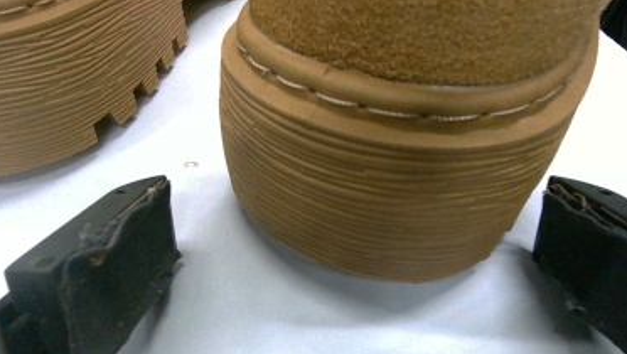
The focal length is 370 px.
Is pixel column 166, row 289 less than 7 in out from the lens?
yes
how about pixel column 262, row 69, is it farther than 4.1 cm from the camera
yes
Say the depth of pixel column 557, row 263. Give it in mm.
Maybe 76 mm.
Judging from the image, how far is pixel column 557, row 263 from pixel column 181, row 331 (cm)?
Somewhere around 8.4 cm.
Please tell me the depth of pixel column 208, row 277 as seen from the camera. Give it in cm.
Looks like 9.4 cm.
